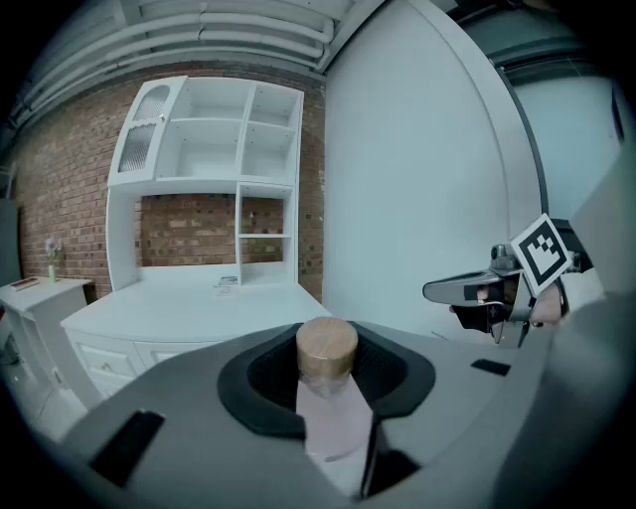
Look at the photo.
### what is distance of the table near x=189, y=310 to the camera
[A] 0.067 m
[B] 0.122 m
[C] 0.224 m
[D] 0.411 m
D

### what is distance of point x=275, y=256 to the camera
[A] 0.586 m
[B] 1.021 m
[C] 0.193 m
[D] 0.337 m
B

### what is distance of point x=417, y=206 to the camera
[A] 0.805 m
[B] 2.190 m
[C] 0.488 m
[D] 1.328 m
C

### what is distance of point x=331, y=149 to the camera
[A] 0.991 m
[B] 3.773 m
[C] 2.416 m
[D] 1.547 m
A

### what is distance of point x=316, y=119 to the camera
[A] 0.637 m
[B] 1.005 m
B

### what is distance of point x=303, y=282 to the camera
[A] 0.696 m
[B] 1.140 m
B

